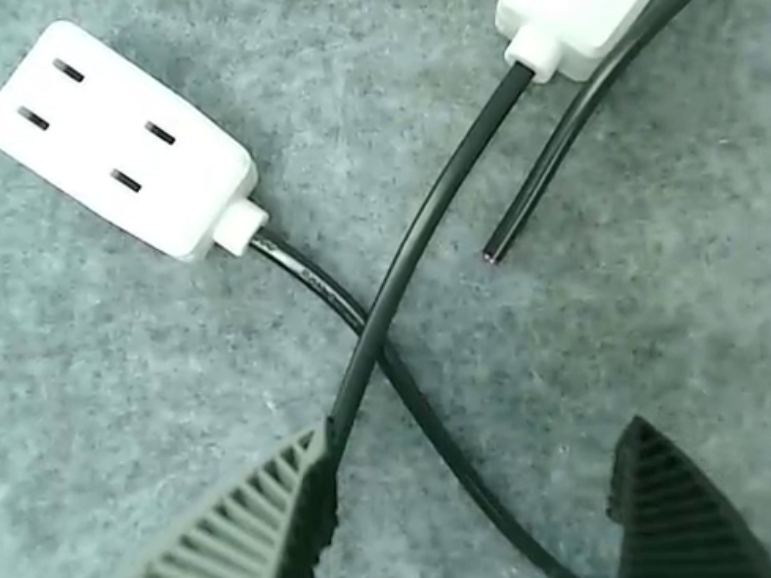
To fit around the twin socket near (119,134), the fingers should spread 25 millimetres.
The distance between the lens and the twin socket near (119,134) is 123 millimetres.
